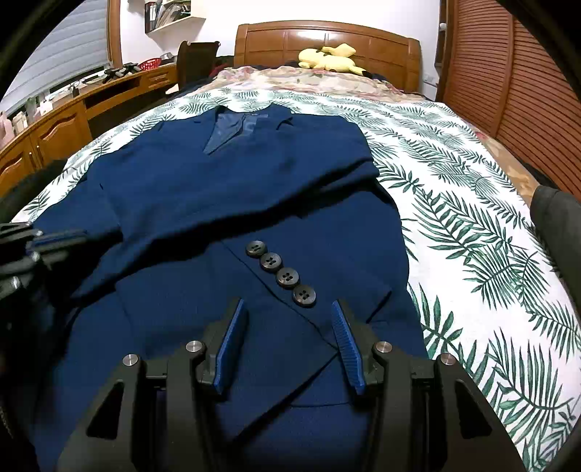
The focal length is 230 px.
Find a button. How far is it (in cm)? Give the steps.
Location: (303, 294)
Endpoints: (292, 296), (315, 296)
Apparent span = 315 - 292 = 23 px
Actual span ≈ 1.1 cm
Depth = focal length * actual span / apparent span = 230 * 1.1 / 23 = 11.0 cm
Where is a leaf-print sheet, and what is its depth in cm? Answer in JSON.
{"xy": [481, 272], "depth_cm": 12.9}
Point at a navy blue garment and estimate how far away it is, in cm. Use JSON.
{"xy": [172, 207], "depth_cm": 14.7}
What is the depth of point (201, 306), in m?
0.11
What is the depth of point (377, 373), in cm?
6.2
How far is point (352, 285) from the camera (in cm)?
11.5
